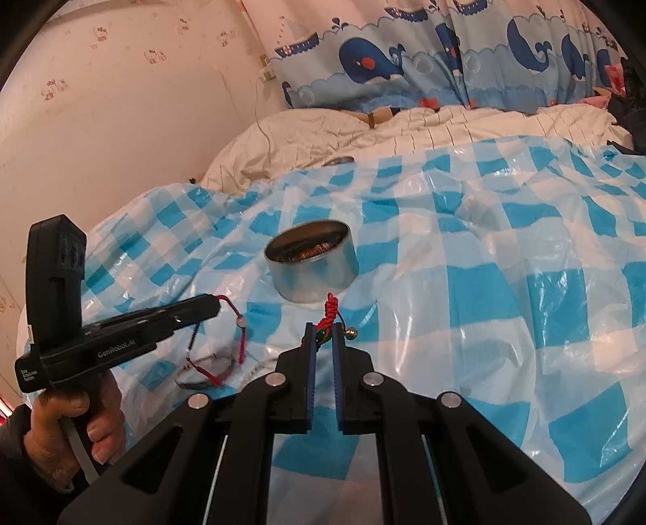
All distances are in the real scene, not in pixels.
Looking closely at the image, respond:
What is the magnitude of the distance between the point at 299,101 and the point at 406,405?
1186 mm

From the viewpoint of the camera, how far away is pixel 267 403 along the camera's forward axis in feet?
0.219

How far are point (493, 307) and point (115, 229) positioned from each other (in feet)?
1.887

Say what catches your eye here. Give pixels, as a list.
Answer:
- wall (121, 101)
- red braided bracelet (330, 313)

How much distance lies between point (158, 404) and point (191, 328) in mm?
130

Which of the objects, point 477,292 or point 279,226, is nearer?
point 477,292

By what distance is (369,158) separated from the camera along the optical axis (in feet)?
2.026

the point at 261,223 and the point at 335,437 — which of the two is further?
the point at 261,223

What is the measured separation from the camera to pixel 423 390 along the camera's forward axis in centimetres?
13.4

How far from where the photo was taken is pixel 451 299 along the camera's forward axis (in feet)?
0.514

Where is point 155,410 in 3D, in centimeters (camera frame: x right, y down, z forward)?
(-16.7, 13.8, 17.5)

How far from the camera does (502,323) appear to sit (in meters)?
0.125

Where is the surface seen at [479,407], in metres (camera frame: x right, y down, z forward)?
(0.083, 0.073, 0.098)

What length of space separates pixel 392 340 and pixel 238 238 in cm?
31.4

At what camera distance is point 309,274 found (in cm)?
24.0

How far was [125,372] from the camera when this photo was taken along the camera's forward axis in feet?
0.767

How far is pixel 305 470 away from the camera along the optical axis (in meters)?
0.113
